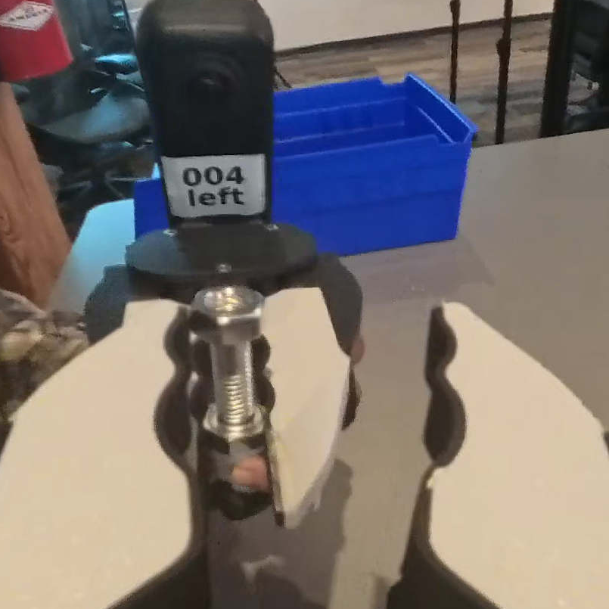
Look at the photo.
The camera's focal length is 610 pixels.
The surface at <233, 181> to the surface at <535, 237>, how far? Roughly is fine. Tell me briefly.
approx 0.39 m

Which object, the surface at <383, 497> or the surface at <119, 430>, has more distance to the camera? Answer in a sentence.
The surface at <383, 497> is further away.

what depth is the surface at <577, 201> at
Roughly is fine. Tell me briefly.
Close to 0.61 m.

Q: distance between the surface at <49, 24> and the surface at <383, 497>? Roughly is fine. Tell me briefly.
Close to 0.67 m.

